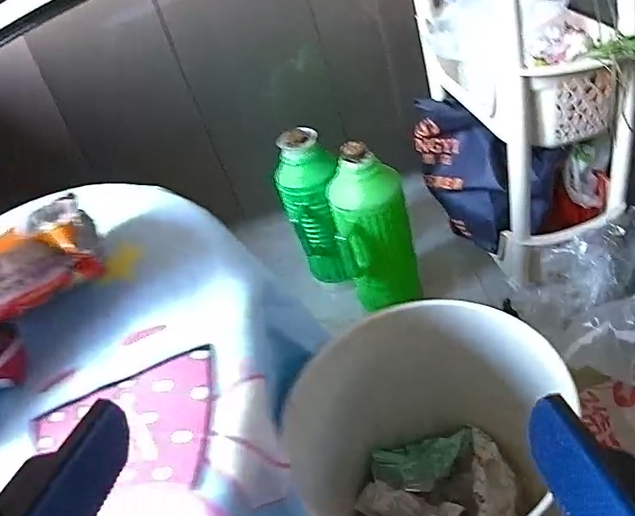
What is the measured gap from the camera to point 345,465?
0.42m

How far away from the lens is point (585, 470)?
3.08 inches

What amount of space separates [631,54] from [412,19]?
23.56 inches

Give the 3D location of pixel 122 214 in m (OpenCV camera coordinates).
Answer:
(-0.166, -0.037, 0.400)

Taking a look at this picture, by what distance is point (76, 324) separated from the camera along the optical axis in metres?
0.31

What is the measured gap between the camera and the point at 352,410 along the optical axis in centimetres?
40.9

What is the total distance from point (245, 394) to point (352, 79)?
971mm

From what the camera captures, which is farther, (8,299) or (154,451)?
(8,299)

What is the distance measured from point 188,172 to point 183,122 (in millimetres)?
131

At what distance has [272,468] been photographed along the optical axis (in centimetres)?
22.2

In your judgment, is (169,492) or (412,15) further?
(412,15)

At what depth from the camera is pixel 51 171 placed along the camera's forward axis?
1.08 metres

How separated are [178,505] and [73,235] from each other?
164 millimetres

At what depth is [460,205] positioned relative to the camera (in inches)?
32.95

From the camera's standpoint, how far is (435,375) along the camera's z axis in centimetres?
41.5

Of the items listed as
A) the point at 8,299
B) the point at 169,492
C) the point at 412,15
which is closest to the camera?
the point at 169,492

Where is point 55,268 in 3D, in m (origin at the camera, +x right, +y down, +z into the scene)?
(-0.157, 0.006, 0.267)

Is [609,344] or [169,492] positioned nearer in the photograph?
[169,492]

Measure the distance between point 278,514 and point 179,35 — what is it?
979 millimetres

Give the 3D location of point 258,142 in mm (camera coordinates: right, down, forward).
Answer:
(-139, -270, 1140)

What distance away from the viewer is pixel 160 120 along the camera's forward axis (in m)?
1.06

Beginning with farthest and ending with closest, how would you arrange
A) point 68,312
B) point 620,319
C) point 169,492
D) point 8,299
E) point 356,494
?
point 620,319 → point 356,494 → point 68,312 → point 8,299 → point 169,492

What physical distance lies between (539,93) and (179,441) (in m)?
0.59
